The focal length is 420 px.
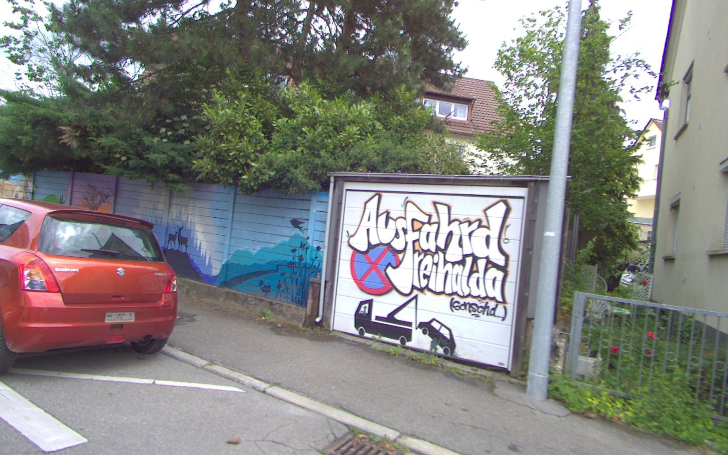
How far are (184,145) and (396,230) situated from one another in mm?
4612

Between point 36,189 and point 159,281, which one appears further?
point 36,189

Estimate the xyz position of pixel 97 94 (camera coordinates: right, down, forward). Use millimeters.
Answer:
(-5756, -2765, 8976)

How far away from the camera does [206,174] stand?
661cm

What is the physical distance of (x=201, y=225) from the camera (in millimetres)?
7919

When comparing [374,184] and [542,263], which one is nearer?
[542,263]

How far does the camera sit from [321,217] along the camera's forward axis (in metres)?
6.56

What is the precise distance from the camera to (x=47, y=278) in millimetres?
3507

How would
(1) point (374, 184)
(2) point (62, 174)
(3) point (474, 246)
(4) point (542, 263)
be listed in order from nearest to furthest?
1. (4) point (542, 263)
2. (3) point (474, 246)
3. (1) point (374, 184)
4. (2) point (62, 174)

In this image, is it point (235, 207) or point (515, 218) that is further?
point (235, 207)

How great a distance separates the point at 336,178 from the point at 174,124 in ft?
12.1

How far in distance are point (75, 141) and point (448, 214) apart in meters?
6.58

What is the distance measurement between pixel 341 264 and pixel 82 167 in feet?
31.3

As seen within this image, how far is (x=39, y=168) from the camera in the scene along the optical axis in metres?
10.6

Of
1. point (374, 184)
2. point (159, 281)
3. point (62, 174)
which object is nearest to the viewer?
point (159, 281)

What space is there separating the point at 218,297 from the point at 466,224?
14.8 ft

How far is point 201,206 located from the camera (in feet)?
26.1

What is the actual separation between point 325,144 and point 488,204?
2.65 m

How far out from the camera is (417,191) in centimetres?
595

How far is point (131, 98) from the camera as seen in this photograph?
723 centimetres

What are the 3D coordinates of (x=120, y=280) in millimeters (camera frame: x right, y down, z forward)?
(-2321, 490, 3908)

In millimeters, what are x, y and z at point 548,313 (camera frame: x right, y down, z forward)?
(2053, 930, 4645)

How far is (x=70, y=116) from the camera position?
23.7ft
